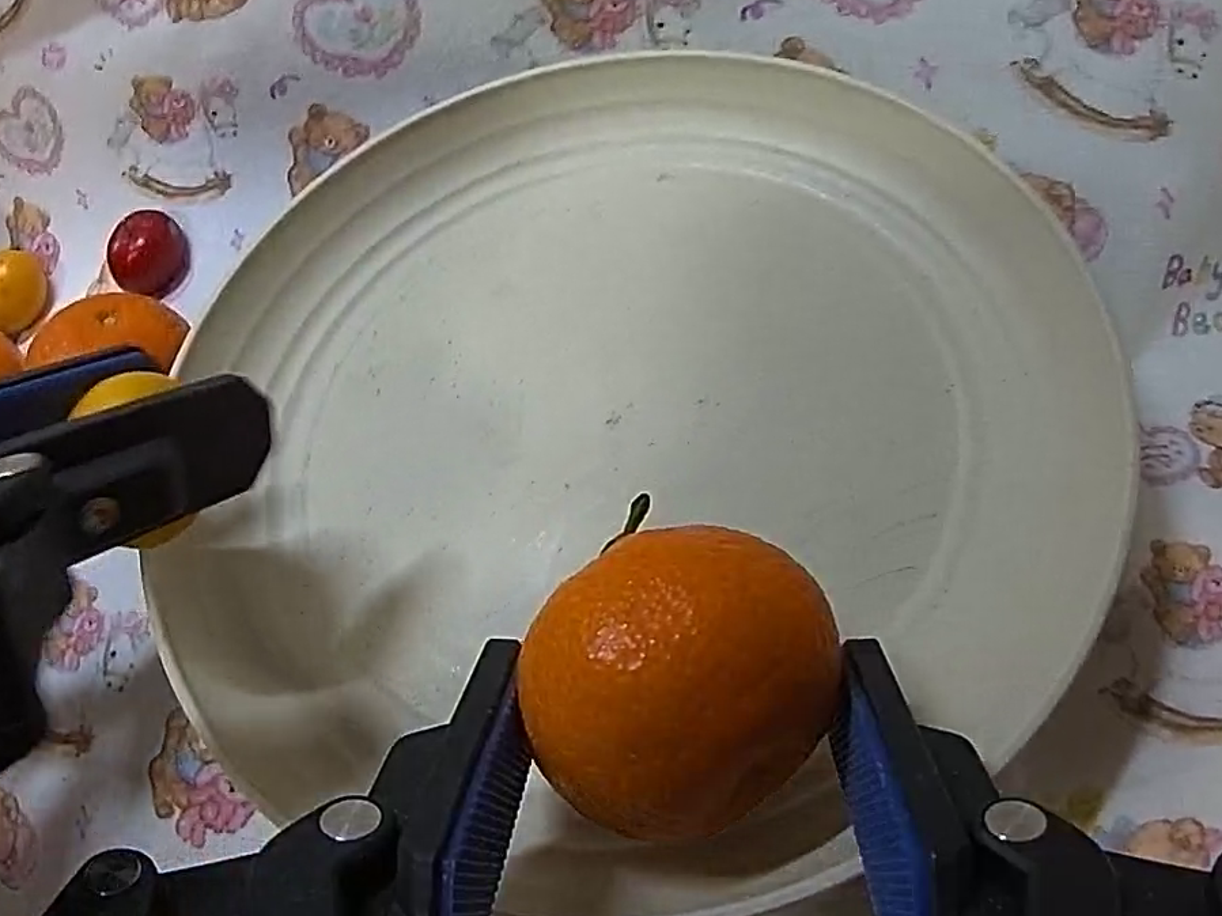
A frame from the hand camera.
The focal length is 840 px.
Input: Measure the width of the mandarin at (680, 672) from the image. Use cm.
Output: Around 4.3 cm across.
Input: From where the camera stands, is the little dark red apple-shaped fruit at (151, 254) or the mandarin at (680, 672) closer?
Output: The mandarin is nearer the lens.
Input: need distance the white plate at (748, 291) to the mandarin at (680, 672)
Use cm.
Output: Around 10.6 cm, point to point.
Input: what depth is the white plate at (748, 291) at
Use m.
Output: It's 0.181 m away.
